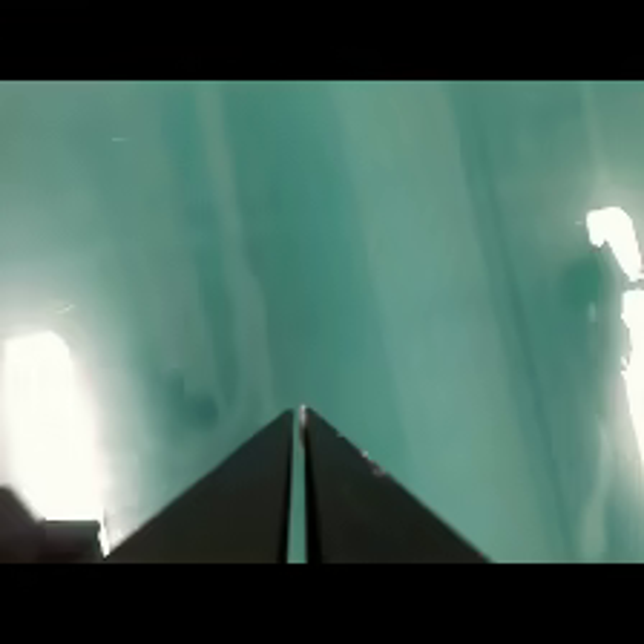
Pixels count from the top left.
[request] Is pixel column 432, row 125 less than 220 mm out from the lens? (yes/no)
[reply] no
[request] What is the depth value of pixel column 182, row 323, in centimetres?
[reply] approx. 48.7 cm
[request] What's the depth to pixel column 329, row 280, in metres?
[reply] approx. 0.509 m
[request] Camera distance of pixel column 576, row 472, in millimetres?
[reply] approx. 521 mm
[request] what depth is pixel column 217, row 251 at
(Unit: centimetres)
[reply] approx. 49.4 cm
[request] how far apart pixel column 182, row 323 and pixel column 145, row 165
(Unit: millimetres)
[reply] approx. 114 mm
